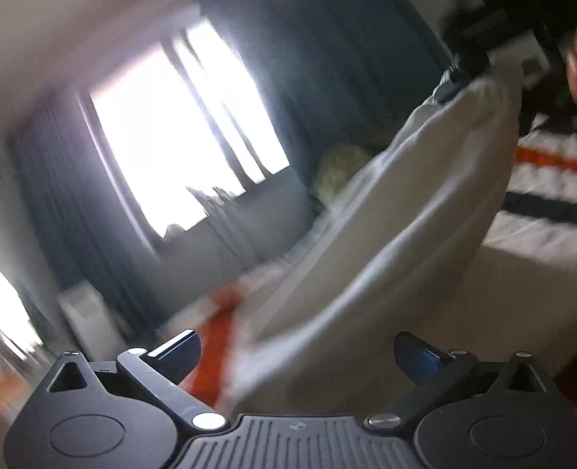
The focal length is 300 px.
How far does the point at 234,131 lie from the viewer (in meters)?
1.864

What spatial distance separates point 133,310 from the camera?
67.65 inches

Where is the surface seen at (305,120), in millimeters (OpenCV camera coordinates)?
(90, -655, 1637)

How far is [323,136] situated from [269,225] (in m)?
0.609

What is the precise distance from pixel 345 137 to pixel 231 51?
3.309 feet

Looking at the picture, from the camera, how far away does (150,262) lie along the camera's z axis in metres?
1.806

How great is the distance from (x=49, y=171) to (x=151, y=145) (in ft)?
2.714

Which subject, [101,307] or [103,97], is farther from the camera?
[103,97]

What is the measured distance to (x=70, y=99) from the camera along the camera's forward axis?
1.624 meters

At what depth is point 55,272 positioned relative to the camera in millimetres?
1671

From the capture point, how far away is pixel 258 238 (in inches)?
70.03

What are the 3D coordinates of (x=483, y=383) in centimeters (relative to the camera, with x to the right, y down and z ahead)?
(6.2, 4.6, 7.1)

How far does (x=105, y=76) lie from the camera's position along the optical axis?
175.9 cm

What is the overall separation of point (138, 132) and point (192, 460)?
2.223 m

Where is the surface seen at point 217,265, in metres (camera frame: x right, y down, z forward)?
(-0.438, 0.191, 1.819)

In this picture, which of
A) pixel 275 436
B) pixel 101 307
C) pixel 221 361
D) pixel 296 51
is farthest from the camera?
pixel 296 51

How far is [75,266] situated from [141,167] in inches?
32.91

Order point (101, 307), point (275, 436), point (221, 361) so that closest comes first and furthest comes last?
point (275, 436)
point (221, 361)
point (101, 307)

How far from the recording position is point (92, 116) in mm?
1729

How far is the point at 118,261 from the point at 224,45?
1616 mm

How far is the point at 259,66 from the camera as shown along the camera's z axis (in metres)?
1.595

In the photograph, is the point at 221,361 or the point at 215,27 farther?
the point at 215,27

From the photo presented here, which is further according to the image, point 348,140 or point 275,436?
point 348,140
